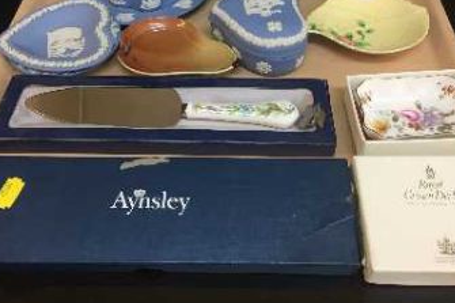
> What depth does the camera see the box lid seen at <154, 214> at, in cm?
The camera is 79.8 cm from the box lid seen at <154, 214>.
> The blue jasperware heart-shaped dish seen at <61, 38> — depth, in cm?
The depth is 97.7 cm.
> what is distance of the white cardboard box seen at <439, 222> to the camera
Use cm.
78.6 cm, roughly.
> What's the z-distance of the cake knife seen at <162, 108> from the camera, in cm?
Its depth is about 87.6 cm.
